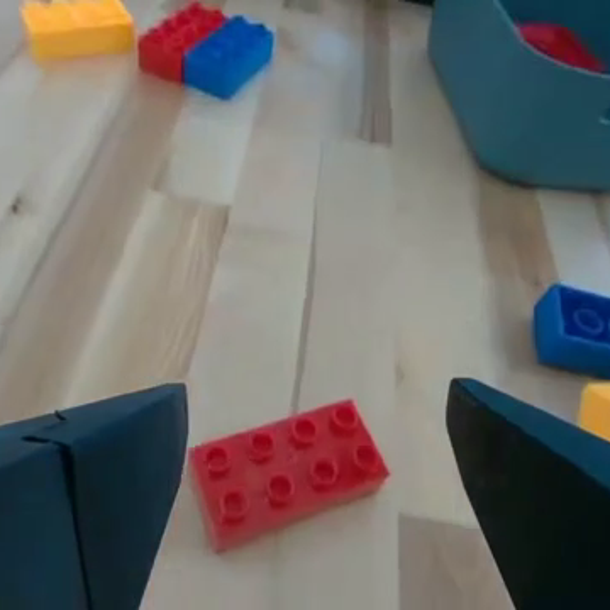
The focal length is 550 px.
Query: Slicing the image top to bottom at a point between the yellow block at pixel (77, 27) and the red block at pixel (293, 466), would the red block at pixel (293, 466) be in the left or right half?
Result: Right.
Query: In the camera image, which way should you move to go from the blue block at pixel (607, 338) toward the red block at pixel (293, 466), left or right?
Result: Left.
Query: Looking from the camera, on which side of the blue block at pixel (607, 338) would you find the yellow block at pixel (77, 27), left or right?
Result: Left.
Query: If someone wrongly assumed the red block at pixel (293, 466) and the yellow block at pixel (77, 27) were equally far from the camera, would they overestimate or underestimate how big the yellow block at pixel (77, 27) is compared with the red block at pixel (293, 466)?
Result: Underestimate.
